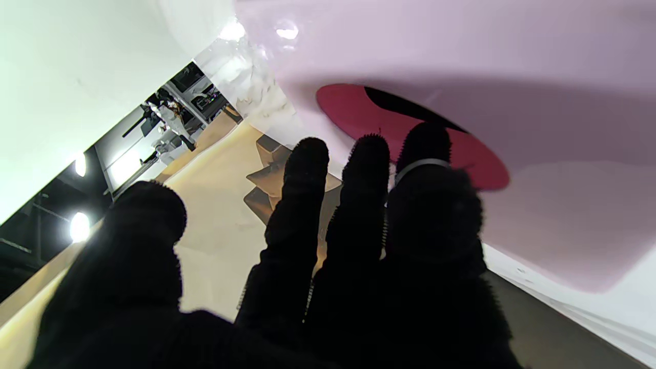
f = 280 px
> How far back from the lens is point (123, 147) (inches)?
Around 160.5in
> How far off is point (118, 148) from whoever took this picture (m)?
Around 4.100m
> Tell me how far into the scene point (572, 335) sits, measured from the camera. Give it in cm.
Around 29.7cm
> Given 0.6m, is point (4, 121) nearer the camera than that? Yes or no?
No
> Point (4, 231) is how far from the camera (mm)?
Around 2705mm
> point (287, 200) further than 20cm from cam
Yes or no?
No
